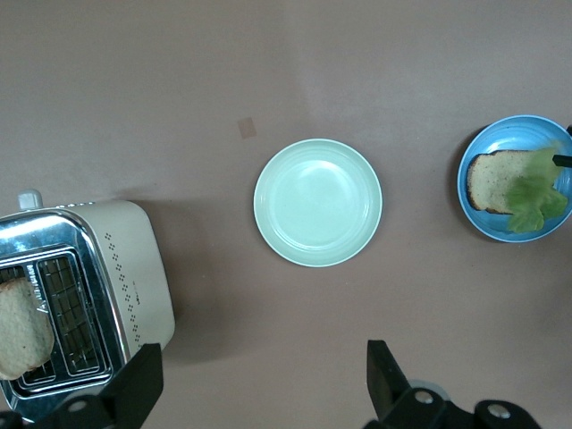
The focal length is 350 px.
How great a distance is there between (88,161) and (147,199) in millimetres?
111

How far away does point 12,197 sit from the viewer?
0.55 meters

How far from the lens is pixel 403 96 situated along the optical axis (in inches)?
21.39

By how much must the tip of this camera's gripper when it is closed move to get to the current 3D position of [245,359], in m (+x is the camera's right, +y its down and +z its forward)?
(-0.064, 0.179, 0.424)

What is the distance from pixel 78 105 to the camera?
0.54 metres

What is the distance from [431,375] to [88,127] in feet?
2.30

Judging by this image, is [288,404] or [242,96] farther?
[288,404]

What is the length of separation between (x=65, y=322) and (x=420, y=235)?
51.2 cm

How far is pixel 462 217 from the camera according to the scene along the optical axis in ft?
1.85

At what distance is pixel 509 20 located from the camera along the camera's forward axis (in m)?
0.53

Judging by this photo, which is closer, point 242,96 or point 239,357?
point 242,96

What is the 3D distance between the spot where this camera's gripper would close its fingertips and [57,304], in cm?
34.4

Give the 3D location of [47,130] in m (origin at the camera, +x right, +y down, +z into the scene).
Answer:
(-0.382, -0.139, 0.544)

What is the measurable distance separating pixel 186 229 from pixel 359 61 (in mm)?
383

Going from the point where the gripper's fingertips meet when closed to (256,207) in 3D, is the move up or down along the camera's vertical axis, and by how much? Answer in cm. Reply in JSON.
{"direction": "up", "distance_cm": 7.9}

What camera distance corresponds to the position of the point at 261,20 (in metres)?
0.53

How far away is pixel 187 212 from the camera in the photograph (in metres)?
0.56

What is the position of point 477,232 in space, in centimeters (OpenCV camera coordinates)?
(31.1, 2.4, 56.7)

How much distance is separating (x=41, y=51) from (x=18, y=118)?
11.0 cm

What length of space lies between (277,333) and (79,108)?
48.4 cm

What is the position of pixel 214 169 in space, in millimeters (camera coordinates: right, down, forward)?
(-118, -78, 553)

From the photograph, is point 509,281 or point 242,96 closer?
point 242,96

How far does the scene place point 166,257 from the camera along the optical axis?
56.8 centimetres

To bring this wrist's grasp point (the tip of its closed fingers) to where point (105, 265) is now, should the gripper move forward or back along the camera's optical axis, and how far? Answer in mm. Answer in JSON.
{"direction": "forward", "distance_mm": 229}

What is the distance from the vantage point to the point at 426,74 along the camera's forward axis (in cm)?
54.0
